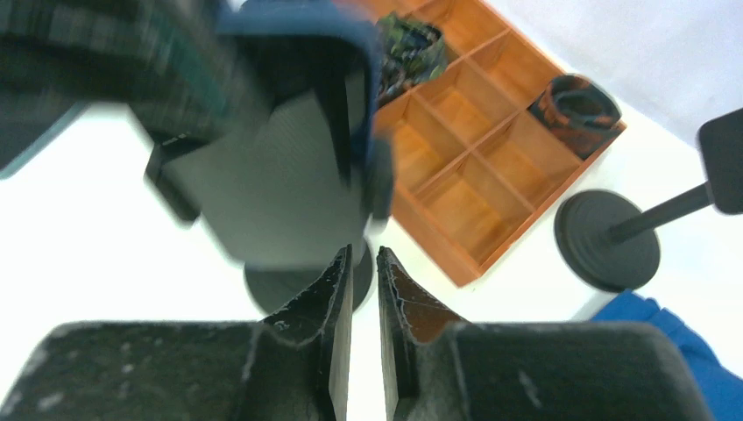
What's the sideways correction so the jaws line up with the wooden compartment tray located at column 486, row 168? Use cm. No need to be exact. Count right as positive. 11
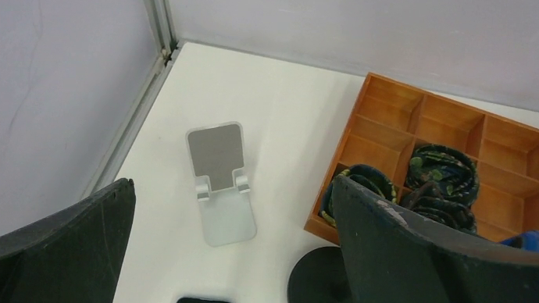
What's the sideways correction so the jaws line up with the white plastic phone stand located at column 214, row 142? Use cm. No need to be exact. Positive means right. -2
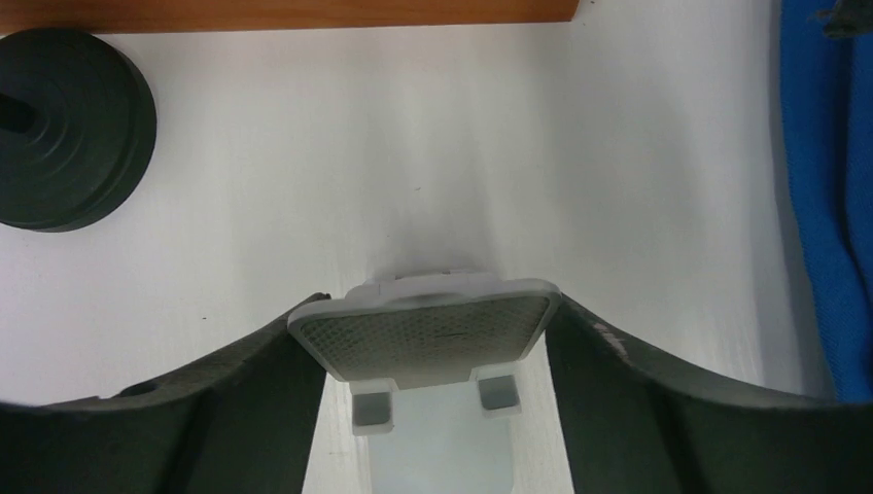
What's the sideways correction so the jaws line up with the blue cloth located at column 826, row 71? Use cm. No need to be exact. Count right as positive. 18
